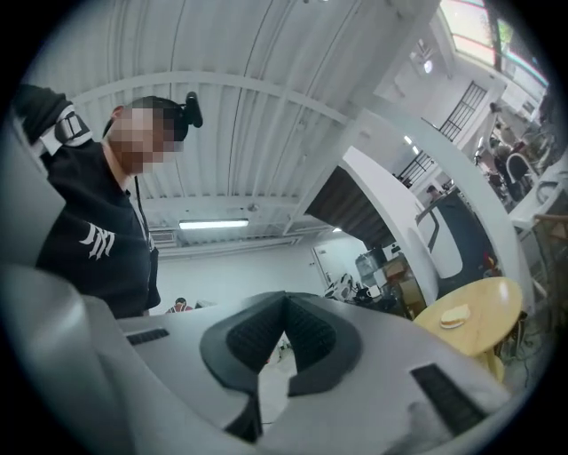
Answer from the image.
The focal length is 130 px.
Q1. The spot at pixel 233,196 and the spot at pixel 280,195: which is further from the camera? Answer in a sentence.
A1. Between the spot at pixel 280,195 and the spot at pixel 233,196, the one that lies farther from the camera is the spot at pixel 280,195.

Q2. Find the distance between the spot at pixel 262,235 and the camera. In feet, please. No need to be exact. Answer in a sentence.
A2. The distance from the camera to the spot at pixel 262,235 is 12 ft.

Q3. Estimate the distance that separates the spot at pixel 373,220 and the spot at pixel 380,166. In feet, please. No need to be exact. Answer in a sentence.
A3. Measured point to point, the spot at pixel 373,220 and the spot at pixel 380,166 are 5 ft apart.

